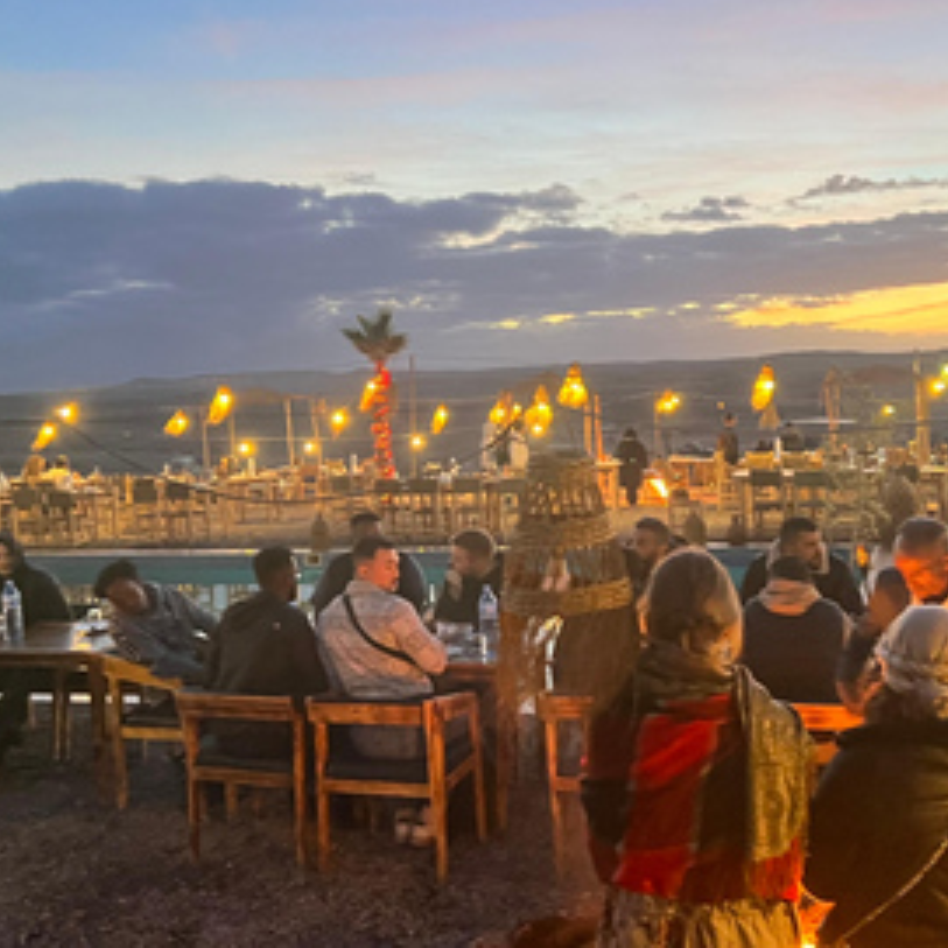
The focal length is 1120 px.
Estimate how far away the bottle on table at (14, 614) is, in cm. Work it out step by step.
Edges: (10, 578), (14, 642)
Real size: about 38.0 cm
Apparent size = sqrt((14 - 10)^2 + (642 - 578)^2) = 64 px
Depth = focal length * real size / apparent size = 1120 * 38.0 / 64 = 665.0 cm
